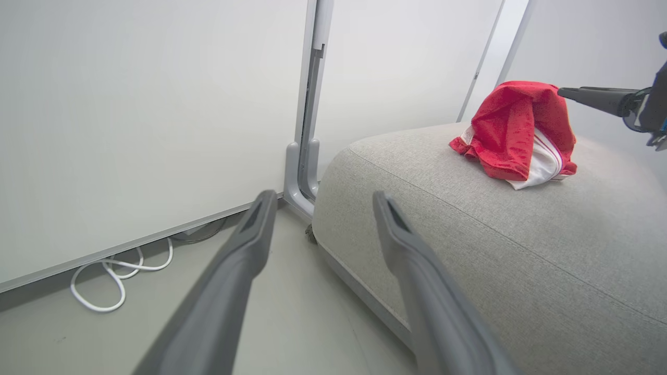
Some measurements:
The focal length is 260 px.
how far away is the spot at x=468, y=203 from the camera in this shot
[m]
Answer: 0.341 m
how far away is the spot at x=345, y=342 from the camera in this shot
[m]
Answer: 0.488 m
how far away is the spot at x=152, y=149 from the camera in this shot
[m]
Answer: 0.479 m
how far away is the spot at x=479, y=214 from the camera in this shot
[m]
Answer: 0.326 m
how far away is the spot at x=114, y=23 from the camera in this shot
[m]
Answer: 0.362 m
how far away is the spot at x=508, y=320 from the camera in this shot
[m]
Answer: 0.284 m
